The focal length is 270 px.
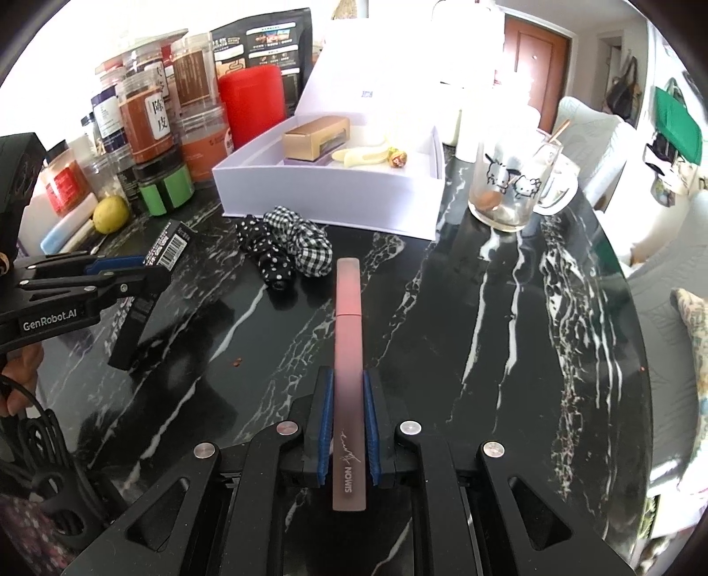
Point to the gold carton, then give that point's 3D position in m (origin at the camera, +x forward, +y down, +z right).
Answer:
(317, 138), at (0.286, -0.199, -0.037)

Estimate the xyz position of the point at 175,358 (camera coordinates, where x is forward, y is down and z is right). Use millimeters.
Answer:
(162, 39, -122)

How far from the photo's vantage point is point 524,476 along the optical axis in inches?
2.02

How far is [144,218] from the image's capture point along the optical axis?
28.9cm

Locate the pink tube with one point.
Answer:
(349, 355)

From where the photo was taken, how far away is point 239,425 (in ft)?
0.443

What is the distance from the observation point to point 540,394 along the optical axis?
138mm

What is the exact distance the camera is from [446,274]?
0.205 m

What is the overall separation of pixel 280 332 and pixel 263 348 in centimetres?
1.5

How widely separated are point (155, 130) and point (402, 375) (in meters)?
0.364

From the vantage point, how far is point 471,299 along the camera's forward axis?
18.9 centimetres

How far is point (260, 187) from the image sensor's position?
23.1 centimetres

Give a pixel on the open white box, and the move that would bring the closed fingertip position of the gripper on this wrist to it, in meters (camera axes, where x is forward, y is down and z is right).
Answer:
(328,195), offset (0.095, -0.129, -0.018)

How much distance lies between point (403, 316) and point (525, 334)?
9.4 cm

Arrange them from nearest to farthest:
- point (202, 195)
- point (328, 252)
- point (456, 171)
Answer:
point (328, 252), point (202, 195), point (456, 171)

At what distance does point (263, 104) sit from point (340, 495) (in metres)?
0.431

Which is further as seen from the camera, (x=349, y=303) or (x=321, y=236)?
(x=321, y=236)

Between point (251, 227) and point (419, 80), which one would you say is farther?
point (419, 80)

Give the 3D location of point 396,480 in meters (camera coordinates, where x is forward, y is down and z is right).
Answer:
(0.067, 0.052, 0.014)

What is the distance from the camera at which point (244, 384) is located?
15.2 cm

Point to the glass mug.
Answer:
(509, 186)
